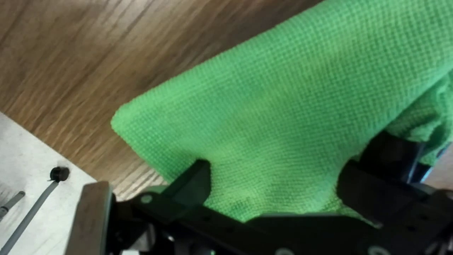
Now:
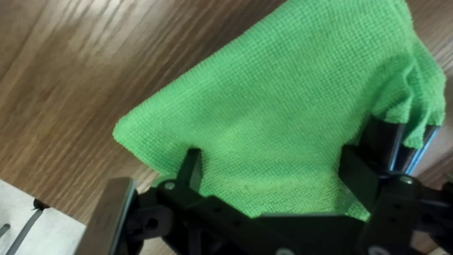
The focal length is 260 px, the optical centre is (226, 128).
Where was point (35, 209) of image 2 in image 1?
[51, 181]
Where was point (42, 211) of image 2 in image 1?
[58, 183]
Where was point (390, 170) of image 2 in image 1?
moved
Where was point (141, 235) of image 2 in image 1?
on the gripper
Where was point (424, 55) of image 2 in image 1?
out of view
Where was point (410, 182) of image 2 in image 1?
on the gripper
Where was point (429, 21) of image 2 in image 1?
out of view
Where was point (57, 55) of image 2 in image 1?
[164, 42]
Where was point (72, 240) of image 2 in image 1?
hidden
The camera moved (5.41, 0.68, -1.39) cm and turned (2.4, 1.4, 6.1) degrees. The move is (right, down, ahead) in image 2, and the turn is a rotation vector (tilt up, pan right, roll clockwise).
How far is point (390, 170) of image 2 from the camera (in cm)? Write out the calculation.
Match in image 1: it moved, so can't triangulate
Depth by eye ≈ 12.6 cm
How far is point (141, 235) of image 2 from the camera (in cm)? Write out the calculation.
Match in image 1: it moves with the camera, so can't triangulate
Depth by eye ≈ 11.2 cm
